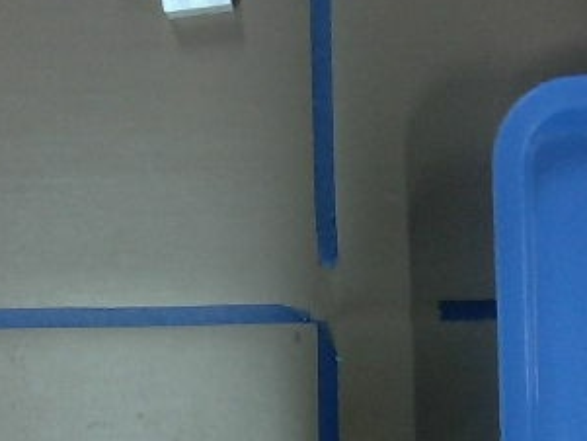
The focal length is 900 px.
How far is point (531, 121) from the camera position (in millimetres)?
419

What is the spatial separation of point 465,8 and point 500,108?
0.168ft

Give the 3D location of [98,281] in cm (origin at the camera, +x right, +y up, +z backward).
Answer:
(-9.9, -3.1, -45.6)

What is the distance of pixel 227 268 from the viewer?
45.6 cm

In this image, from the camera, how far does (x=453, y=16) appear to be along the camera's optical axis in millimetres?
450

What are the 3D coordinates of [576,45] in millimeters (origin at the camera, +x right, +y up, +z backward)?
(138, 85, -451)

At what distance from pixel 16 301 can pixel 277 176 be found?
0.15 meters

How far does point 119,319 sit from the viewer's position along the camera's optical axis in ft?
1.50

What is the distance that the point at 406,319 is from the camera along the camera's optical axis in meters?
0.46

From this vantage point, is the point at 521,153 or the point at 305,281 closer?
the point at 521,153

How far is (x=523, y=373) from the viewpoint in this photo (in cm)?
42.5

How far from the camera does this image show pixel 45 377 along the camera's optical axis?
458 millimetres

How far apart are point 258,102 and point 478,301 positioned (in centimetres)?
14.9

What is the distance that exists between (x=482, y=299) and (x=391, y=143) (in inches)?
3.58

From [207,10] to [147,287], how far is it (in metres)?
0.14

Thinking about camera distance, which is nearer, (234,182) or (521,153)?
(521,153)

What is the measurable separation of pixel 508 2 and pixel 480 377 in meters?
0.19

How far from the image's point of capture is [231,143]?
453mm

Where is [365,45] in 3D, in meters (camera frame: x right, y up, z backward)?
(0.035, 0.085, -0.451)

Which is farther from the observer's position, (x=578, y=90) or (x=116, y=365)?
(x=116, y=365)

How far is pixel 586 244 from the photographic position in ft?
1.48
